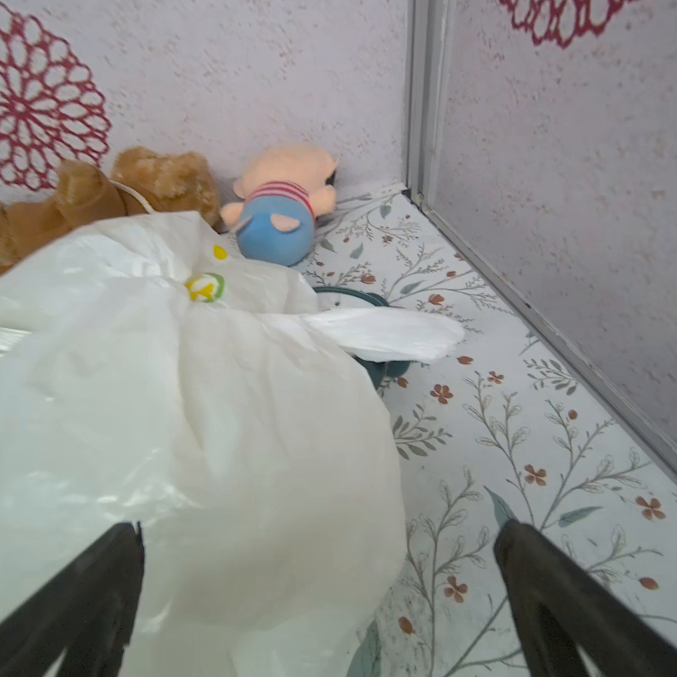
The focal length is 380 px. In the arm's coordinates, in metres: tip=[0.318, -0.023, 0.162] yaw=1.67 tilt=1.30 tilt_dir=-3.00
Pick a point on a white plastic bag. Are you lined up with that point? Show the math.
White plastic bag: pixel (133, 396)
Spot straight below the gripper: (365, 665)
Gap right in the image ≈ -0.067 m
Gap up in the image ≈ 0.046 m
Image right, in the arm's axes = (cos(yaw), sin(yaw)) = (cos(1.67), sin(1.67)) = (-0.099, 0.995)
Image up, in the arm's axes = (-sin(yaw), cos(yaw)) = (-0.995, -0.099)
Move = gap right × image right + gap up × image up = -0.067 × (-0.099, 0.995) + 0.046 × (-0.995, -0.099) = (-0.039, -0.071) m
Goal = tip + move = (0.318, -0.023) + (-0.039, -0.071) = (0.279, -0.094) m
Distance to move = √((-0.039)² + (-0.071)²) = 0.081 m
Lined up (within 0.02 m)? 0.081 ≥ 0.02, so no
